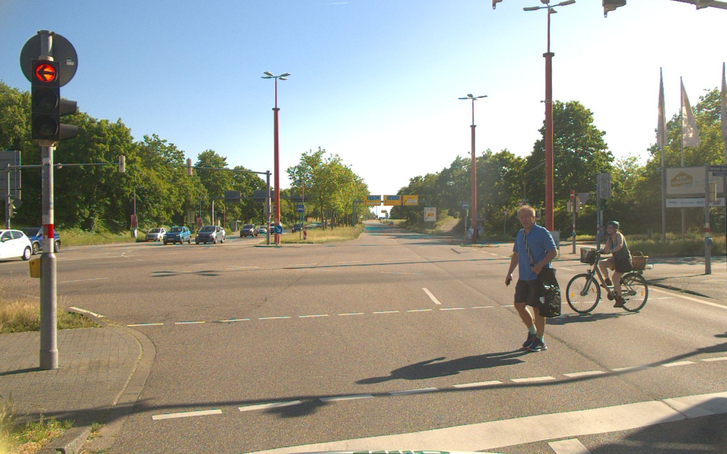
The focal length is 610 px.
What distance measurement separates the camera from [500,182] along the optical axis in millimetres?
74289

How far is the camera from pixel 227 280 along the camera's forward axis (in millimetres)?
17250

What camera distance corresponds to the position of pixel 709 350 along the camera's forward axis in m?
7.78

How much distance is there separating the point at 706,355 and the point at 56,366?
7.63 metres

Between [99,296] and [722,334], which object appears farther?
[99,296]

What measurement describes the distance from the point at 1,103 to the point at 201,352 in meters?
84.6

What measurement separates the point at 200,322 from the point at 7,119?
255 ft

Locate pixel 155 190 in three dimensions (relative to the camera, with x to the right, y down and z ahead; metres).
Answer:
(-26.54, -3.88, 75.65)

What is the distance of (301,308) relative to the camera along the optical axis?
456 inches

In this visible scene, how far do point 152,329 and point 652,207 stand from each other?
67.7 m

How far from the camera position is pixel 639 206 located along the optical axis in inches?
2674

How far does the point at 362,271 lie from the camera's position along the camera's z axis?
2032cm

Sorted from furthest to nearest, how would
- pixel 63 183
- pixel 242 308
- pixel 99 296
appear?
pixel 63 183 > pixel 99 296 > pixel 242 308

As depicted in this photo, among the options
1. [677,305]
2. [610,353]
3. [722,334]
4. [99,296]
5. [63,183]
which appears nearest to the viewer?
[610,353]

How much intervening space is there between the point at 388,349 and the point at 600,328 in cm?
370

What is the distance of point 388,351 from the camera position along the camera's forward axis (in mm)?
7750

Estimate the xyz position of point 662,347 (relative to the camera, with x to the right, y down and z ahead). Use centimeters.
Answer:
(385, 156, 803)

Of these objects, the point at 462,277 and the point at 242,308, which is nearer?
the point at 242,308

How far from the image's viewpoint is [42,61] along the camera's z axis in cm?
634

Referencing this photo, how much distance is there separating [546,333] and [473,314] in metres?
3.09

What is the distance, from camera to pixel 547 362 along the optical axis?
7169mm

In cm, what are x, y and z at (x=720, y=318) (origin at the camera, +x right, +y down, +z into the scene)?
(616, 159, 1073)

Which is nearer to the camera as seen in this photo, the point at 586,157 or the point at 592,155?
the point at 592,155
